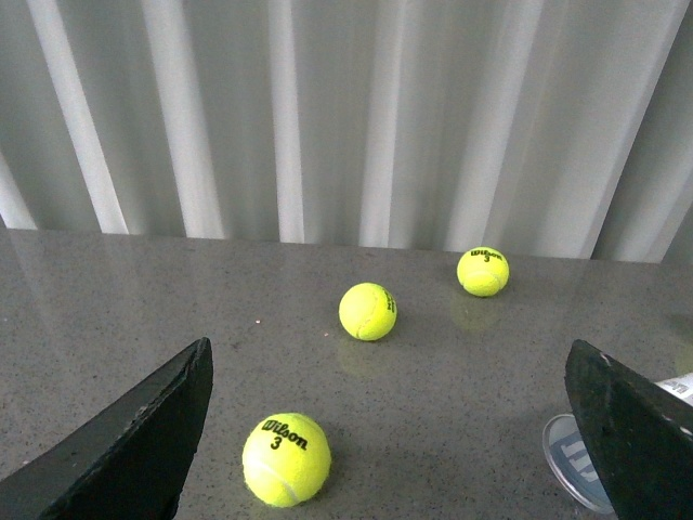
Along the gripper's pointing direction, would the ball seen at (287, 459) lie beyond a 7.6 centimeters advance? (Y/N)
Y.
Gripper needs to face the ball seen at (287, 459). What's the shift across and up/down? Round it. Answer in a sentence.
Move the gripper 5 centimeters to the left and 20 centimeters down.
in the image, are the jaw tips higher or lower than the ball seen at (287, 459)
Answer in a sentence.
The jaw tips are higher in the image.
